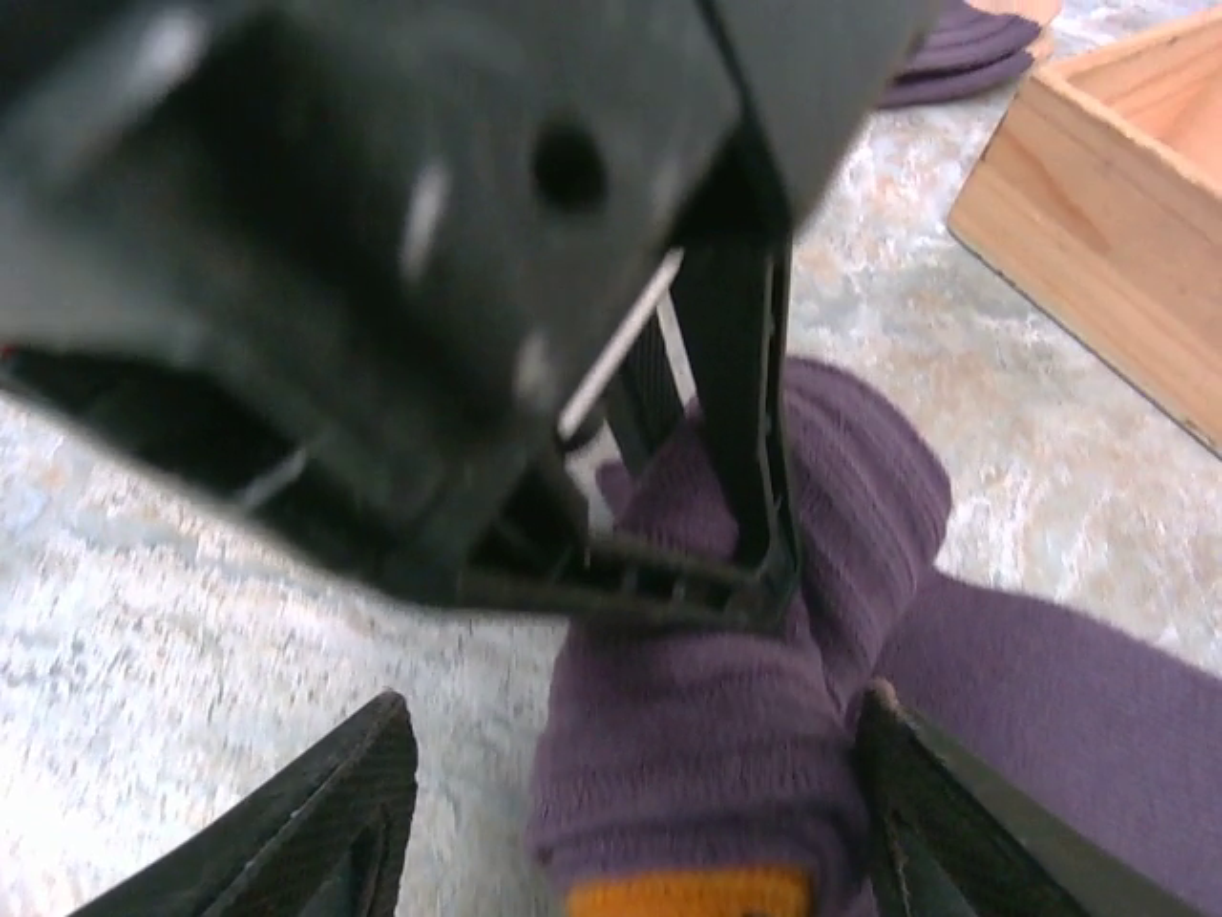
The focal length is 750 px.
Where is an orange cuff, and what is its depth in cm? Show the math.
Location: (684, 889)
Edge pixels: (571, 892), (812, 892)
Size in the image = 812 - 571 = 241 px
Physical size ~ 2.9 cm
Depth = focal length * physical size / size in the image = 750 * 2.9 / 241 = 9.0 cm
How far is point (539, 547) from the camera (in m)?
0.06
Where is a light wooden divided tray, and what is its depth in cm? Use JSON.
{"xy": [1089, 201], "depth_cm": 18.8}
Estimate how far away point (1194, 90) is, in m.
0.25
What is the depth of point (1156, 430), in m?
0.19
